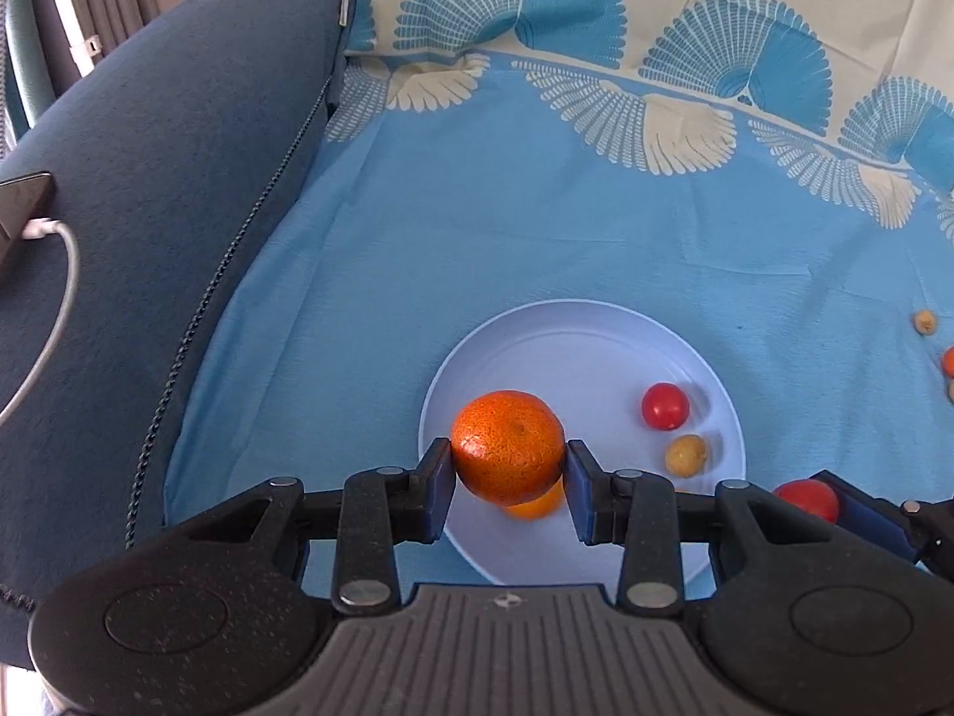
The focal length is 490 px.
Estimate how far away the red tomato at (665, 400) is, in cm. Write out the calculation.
True span ≈ 2.9 cm
Edges: (665, 382), (665, 430)
Apparent span = 430 - 382 = 48 px
Distance = focal length · true span / apparent span = 490 · 2.9 / 48 = 29.6 cm
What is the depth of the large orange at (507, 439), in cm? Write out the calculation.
True span ≈ 3.3 cm
Edges: (502, 391), (515, 504)
Apparent span = √((515 - 502)² + (504 - 391)²) = 114 px
Distance = focal length · true span / apparent span = 490 · 3.3 / 114 = 14.2 cm
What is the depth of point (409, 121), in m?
0.416
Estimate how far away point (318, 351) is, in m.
0.299
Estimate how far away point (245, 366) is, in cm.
28.3
